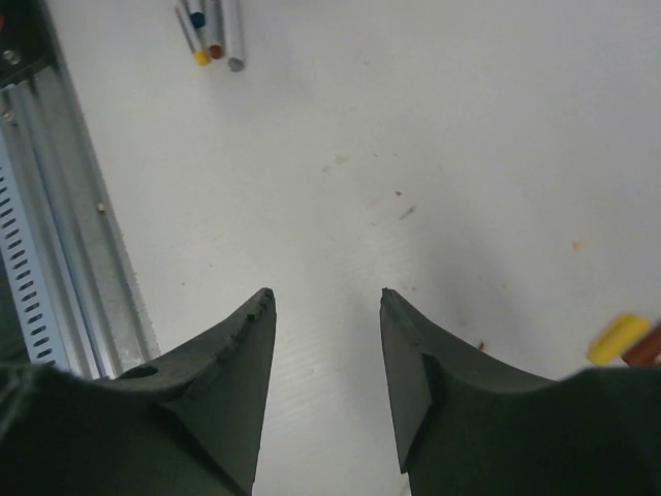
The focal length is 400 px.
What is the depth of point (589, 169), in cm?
28.1
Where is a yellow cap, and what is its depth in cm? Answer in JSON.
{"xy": [627, 328], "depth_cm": 26.0}
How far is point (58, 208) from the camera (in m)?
0.370
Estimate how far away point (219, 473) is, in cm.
7.7
